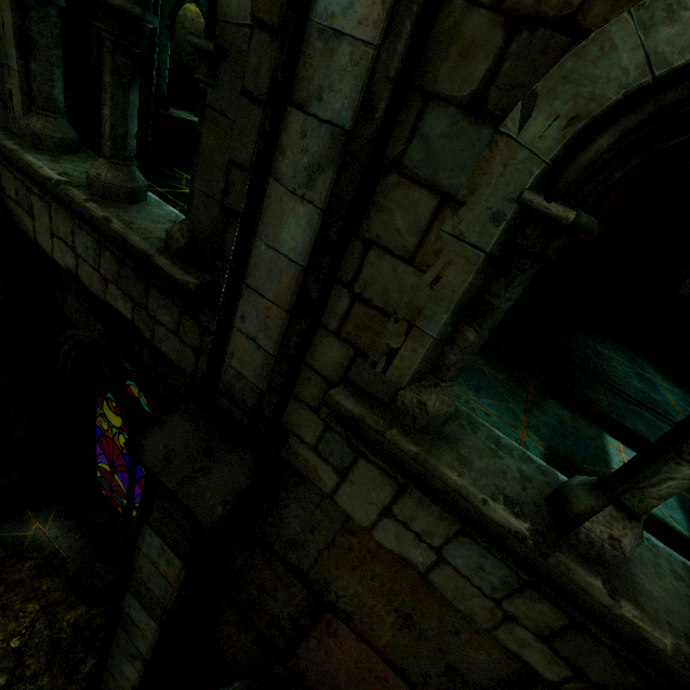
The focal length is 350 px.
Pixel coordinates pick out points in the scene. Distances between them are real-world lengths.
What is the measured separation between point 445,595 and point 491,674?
0.57m

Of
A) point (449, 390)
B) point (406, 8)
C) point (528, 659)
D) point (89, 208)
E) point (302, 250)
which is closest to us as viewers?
point (406, 8)

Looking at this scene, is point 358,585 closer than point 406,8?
No

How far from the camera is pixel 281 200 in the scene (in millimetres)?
1690

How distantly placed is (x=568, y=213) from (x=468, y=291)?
0.45 m

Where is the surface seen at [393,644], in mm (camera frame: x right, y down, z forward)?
(342, 2123, 2457)

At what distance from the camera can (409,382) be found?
182cm

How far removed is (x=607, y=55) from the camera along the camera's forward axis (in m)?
1.09

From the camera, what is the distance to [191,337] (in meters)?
2.64

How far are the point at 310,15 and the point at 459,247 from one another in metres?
1.08

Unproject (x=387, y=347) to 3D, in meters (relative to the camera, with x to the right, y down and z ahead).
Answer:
(0.22, 0.01, 1.82)

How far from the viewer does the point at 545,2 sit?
1119 millimetres

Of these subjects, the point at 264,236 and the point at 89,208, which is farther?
the point at 89,208

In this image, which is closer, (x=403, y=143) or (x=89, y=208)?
(x=403, y=143)

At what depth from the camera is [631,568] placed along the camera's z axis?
65.0 inches

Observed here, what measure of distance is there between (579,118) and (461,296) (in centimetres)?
72

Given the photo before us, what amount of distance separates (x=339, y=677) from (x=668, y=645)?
238 centimetres

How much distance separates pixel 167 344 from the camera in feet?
9.32

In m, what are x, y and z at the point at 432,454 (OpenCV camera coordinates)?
(0.44, 0.56, 1.76)

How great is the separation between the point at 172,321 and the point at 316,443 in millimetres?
1480

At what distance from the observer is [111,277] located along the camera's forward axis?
294cm

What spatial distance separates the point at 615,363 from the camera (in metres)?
7.73

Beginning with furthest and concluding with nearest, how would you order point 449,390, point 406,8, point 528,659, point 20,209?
point 20,209, point 528,659, point 449,390, point 406,8
